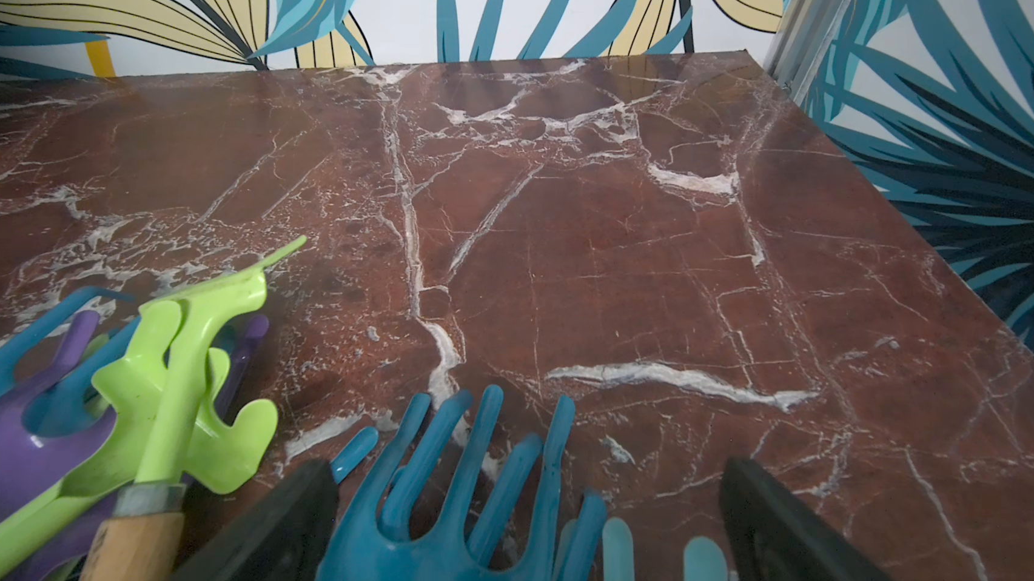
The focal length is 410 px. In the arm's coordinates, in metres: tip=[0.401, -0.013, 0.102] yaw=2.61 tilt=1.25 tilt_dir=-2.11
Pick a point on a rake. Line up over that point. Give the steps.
Rake: pixel (452, 531)
Going straight down, the gripper lands at: (525, 550)
Gap right in the picture ~ -0.027 m
Gap up in the picture ~ 0.004 m
Picture right, in the arm's axes = (cos(yaw), sin(yaw)) = (cos(2.61), sin(2.61)) = (-0.862, 0.507)
Picture up, in the arm's axes = (-sin(yaw), cos(yaw)) = (-0.507, -0.862)
Move = gap right * picture right + gap up * picture up = -0.027 * (-0.862, 0.507) + 0.004 * (-0.507, -0.862) = (0.021, -0.017) m
New position = tip + move = (0.401, -0.013) + (0.021, -0.017) = (0.422, -0.030) m
Distance to move = sqrt(0.021**2 + (-0.017)**2) = 0.027 m
Lined up to begin with (within 0.02 m)? 0.027 >= 0.02, so no
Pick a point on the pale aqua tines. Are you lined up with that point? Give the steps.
Pale aqua tines: pixel (615, 544)
Going straight down, the gripper lands at: (525, 550)
Gap right in the picture ~ 0.035 m
Gap up in the picture ~ 0.004 m
Picture right, in the arm's axes = (cos(yaw), sin(yaw)) = (cos(2.61), sin(2.61)) = (-0.862, 0.507)
Picture up, in the arm's axes = (-sin(yaw), cos(yaw)) = (-0.507, -0.862)
Move = gap right * picture right + gap up * picture up = 0.035 * (-0.862, 0.507) + 0.004 * (-0.507, -0.862) = (-0.032, 0.014) m
New position = tip + move = (0.401, -0.013) + (-0.032, 0.014) = (0.369, 0.001) m
Distance to move = sqrt((-0.032)**2 + 0.014**2) = 0.035 m
Lined up (within 0.02 m)? 0.035 >= 0.02, so no
